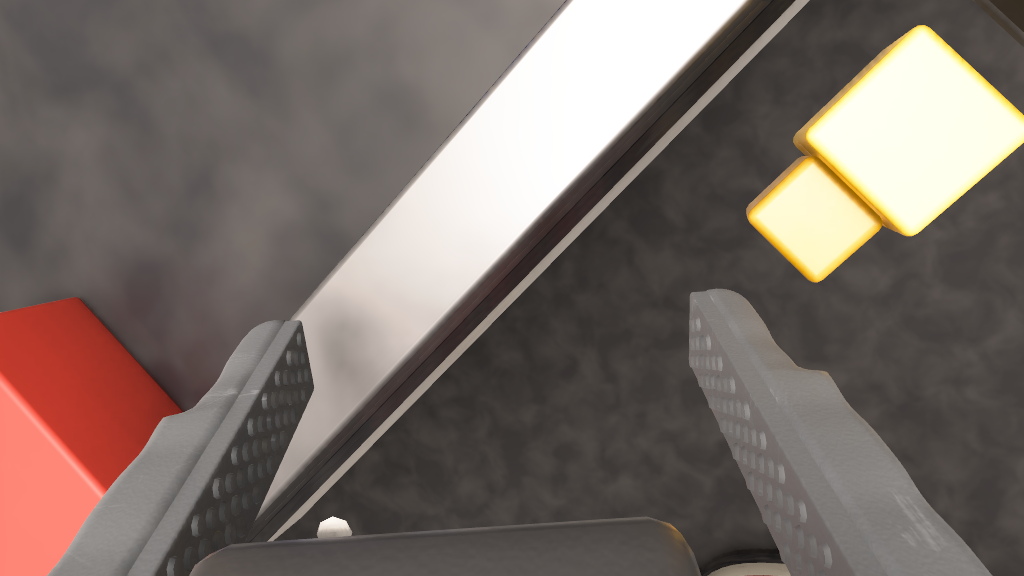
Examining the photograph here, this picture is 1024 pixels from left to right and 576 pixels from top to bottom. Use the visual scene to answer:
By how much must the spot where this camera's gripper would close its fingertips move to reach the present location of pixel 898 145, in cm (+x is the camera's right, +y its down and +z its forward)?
(7.3, -3.7, -2.5)

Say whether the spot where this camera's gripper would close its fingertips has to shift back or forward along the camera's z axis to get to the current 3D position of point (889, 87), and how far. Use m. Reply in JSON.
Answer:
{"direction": "back", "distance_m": 0.026}

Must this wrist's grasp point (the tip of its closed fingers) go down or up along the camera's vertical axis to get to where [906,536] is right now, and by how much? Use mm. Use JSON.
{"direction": "down", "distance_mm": 17}

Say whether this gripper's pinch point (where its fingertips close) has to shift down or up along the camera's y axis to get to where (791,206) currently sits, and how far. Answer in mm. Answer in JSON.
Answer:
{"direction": "up", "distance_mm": 27}

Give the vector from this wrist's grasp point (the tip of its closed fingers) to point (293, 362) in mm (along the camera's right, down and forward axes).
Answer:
(-40, 3, -13)

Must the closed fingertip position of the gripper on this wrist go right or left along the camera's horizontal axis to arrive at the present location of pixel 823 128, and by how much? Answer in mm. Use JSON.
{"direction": "right", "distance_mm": 61}

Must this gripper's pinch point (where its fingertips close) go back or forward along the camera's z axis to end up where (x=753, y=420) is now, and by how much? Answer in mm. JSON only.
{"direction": "back", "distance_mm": 45}

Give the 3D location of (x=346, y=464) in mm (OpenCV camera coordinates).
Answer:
(-226, 241, 1076)

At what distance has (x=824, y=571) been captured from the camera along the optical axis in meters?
0.097

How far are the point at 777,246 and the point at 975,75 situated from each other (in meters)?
0.045

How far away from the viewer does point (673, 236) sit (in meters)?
1.058

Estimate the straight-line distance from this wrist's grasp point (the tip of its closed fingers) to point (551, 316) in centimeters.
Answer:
95.5

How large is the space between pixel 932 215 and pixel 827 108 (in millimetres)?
28

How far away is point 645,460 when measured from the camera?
3.664 feet

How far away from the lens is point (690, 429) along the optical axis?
3.584ft

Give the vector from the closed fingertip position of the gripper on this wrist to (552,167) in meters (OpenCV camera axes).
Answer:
(0.012, -0.038, 0.009)

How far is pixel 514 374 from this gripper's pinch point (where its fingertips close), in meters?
0.988

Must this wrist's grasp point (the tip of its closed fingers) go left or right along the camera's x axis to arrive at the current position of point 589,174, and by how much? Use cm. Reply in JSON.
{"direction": "right", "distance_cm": 2.1}

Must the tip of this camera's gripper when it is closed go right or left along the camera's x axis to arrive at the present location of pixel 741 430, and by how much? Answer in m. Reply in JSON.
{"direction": "right", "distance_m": 0.040}

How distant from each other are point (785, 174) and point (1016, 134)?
0.131ft
